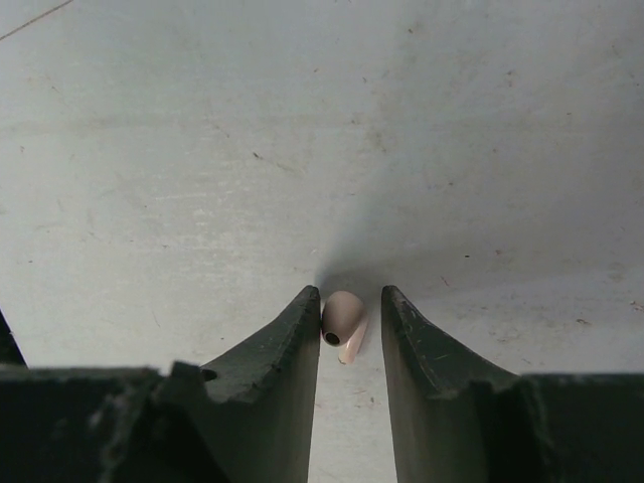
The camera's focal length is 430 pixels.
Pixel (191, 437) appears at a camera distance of 44 mm.
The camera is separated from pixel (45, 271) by 165 mm.
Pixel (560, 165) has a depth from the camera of 122 mm.
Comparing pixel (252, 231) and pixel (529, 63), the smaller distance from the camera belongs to pixel (529, 63).
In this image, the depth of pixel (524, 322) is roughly 147 mm.
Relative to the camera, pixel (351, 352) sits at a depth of 158 mm.
